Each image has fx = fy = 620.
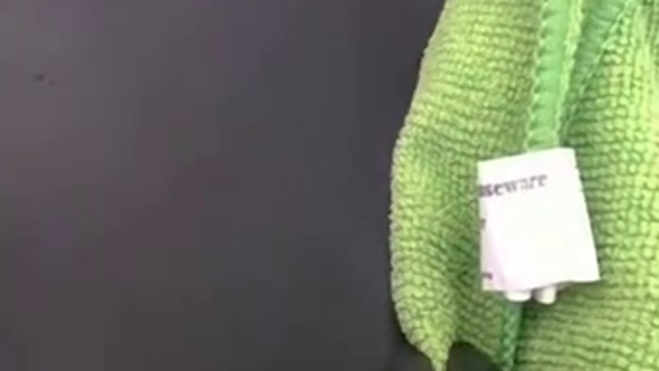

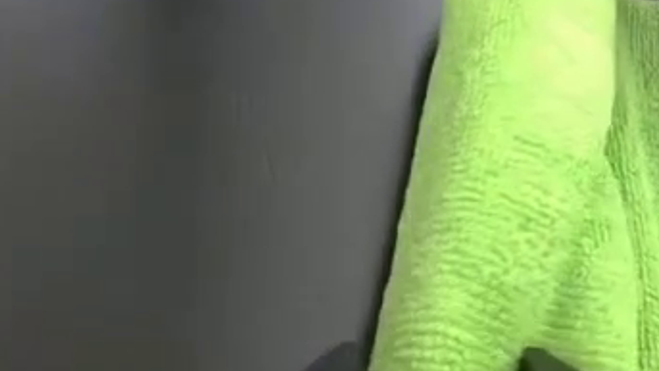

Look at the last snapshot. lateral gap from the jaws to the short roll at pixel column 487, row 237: 0.008 m to the right
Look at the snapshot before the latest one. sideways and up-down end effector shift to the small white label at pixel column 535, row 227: 0.014 m to the right, then 0.025 m up
